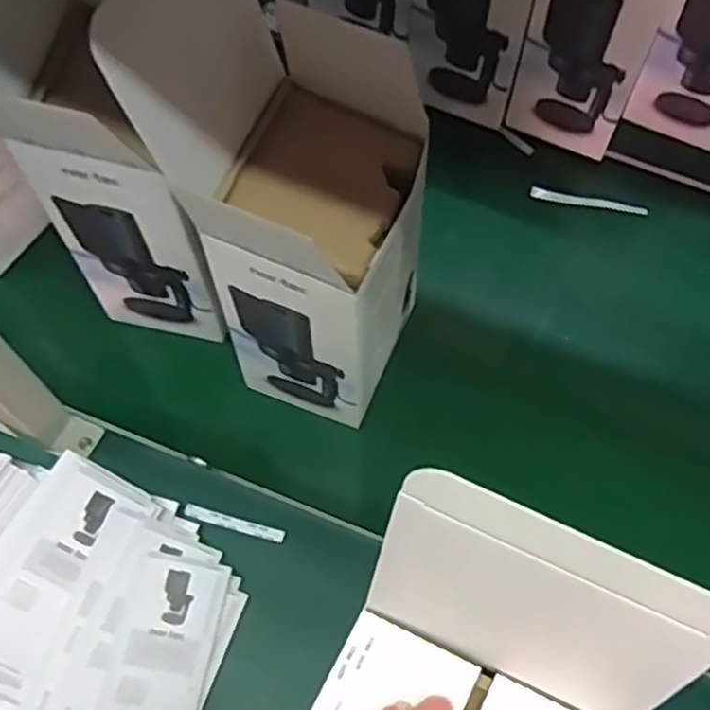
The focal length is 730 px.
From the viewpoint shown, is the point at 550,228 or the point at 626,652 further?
the point at 550,228

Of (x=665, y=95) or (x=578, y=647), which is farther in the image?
(x=665, y=95)

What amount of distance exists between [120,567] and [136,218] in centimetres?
27.5

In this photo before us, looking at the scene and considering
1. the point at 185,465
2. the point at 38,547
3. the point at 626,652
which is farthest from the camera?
the point at 185,465

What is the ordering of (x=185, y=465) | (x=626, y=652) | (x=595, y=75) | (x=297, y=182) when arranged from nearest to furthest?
(x=626, y=652) → (x=297, y=182) → (x=185, y=465) → (x=595, y=75)

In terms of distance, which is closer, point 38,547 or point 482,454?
point 38,547

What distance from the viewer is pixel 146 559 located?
59.8cm

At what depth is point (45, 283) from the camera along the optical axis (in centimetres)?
83.3

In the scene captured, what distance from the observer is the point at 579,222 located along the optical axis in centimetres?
81.9

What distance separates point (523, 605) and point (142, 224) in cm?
42.1

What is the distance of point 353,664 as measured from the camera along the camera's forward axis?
0.362m

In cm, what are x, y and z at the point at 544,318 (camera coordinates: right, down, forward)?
(21.9, -3.9, 83.7)

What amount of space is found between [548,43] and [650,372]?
1.213 feet

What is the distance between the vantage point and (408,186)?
530mm

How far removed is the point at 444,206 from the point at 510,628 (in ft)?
1.787

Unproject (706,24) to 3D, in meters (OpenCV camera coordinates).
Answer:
(0.337, -0.310, 0.723)

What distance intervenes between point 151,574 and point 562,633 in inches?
15.17

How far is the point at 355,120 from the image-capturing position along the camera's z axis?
0.542 m

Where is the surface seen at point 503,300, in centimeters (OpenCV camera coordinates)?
(16.9, -5.8, 83.0)

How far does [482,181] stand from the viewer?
0.796 meters

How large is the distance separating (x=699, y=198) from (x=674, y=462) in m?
0.302

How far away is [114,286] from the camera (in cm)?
68.7

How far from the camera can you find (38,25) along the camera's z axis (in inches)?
24.20
